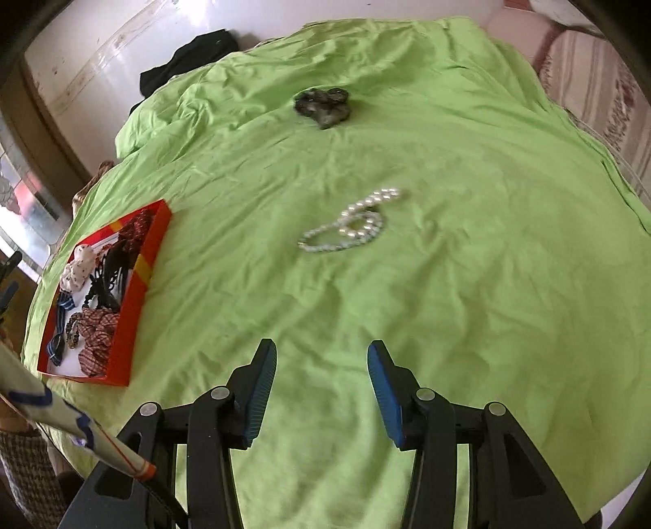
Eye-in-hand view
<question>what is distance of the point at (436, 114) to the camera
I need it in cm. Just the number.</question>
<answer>32.5</answer>
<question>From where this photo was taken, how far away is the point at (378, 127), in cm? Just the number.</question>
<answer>32.6</answer>
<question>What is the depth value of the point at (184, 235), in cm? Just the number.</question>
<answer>27.9</answer>
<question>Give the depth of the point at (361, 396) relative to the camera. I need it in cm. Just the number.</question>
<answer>14.2</answer>
